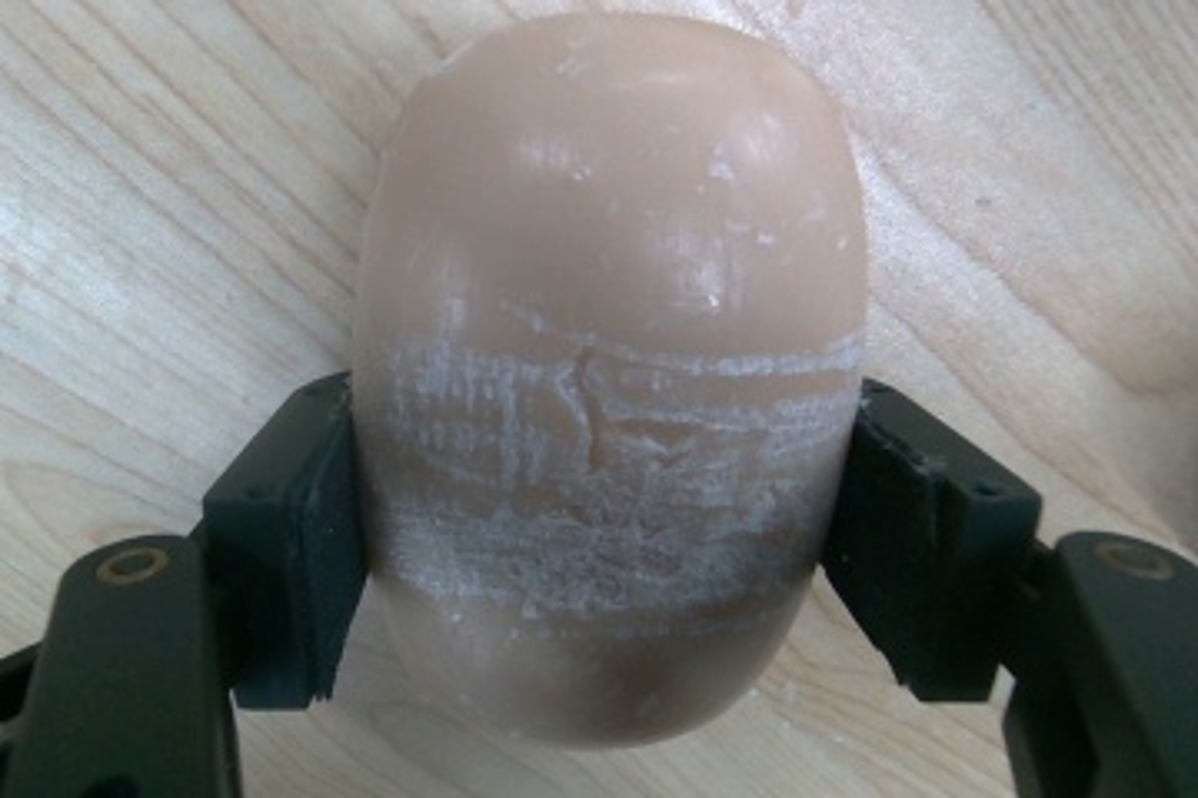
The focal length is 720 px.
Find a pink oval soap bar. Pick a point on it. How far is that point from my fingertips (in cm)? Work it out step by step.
Where the fingertips would meet: at (604, 454), depth ≈ 11.2 cm
Pink oval soap bar: at (613, 274), depth ≈ 6.5 cm
Ahead = object depth - fingertip depth = 6.5 - 11.2 = -4.7 cm
Right of the fingertips ≈ -0.3 cm
Down from the fingertips ≈ -2.0 cm
Total distance = sqrt(ahead^2 + right^2 + down^2) = sqrt((-4.7)^2 + (-0.3)^2 + (-2.0)^2) = 5.1 cm
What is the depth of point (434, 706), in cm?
12.2
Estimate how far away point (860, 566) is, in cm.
8.4
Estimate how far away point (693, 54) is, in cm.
6.6
